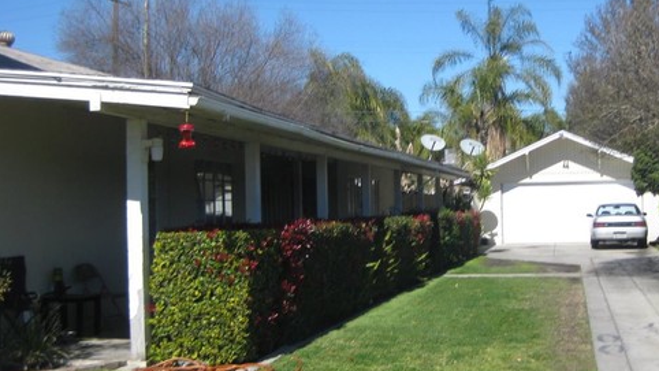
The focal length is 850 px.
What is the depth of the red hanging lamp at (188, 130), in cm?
792.4
